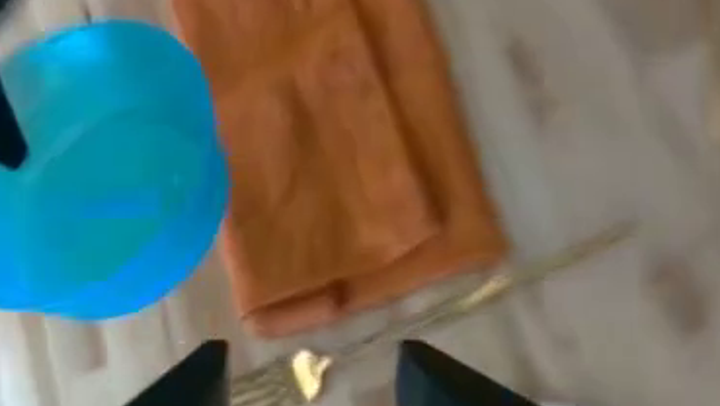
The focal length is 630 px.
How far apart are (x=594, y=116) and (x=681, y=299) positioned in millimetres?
91

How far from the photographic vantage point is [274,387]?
1.015 feet

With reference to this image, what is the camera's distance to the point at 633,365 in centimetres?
27.4

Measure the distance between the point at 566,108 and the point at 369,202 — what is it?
0.102 metres

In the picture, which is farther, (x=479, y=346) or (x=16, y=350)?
(x=16, y=350)

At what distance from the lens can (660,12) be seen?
31.8 centimetres

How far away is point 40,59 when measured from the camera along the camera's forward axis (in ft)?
0.786

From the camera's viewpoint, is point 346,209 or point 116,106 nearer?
point 116,106

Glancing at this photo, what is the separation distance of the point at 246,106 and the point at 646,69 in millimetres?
197

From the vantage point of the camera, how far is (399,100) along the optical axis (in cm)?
33.7

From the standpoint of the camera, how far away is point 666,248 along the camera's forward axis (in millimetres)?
286

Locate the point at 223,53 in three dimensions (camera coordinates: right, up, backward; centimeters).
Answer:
(-8.1, 8.7, -37.1)

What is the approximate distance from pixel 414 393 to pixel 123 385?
291 millimetres

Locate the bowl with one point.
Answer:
[79,170]

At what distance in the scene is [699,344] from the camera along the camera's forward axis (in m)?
0.271

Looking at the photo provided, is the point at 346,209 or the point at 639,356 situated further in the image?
the point at 346,209

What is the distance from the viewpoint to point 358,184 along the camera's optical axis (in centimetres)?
32.8

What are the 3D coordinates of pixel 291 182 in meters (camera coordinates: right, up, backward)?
(-0.037, 0.011, -0.336)
